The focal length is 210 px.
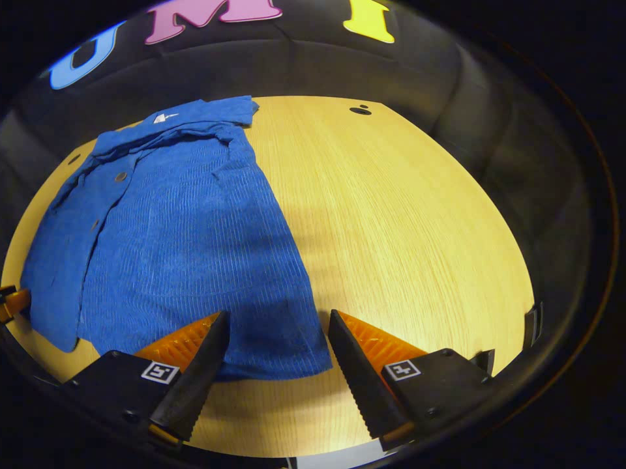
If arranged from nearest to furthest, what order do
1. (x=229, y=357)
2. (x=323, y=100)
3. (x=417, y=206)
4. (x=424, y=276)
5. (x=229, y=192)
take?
(x=229, y=357)
(x=424, y=276)
(x=229, y=192)
(x=417, y=206)
(x=323, y=100)

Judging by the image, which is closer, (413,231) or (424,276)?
(424,276)

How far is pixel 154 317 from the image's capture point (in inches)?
4.62

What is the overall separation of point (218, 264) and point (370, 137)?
1.159ft

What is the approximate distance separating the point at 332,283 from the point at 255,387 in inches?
4.55

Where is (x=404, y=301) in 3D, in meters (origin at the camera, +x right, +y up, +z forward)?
(0.084, -0.066, 0.165)

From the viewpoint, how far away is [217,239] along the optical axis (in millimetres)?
173

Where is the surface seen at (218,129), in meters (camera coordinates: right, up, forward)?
(-0.148, 0.203, 0.280)

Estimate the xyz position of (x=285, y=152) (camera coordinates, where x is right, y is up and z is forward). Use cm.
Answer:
(-3.6, 13.5, 28.0)

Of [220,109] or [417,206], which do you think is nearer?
[417,206]

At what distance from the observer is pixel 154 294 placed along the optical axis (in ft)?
0.43

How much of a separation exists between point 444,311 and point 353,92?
67.5 cm

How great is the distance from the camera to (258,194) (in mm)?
209

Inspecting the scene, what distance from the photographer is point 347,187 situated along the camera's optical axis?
0.797 feet

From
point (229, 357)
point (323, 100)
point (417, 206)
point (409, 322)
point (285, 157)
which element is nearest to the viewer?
point (229, 357)

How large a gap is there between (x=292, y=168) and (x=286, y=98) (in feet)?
1.31

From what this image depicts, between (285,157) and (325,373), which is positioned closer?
(325,373)

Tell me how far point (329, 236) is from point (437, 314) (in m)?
0.14

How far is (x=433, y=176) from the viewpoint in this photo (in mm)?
290

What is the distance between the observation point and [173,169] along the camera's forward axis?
0.23 metres

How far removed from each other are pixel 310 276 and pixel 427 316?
120mm

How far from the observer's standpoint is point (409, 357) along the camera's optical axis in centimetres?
8.3

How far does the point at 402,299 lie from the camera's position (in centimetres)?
16.6
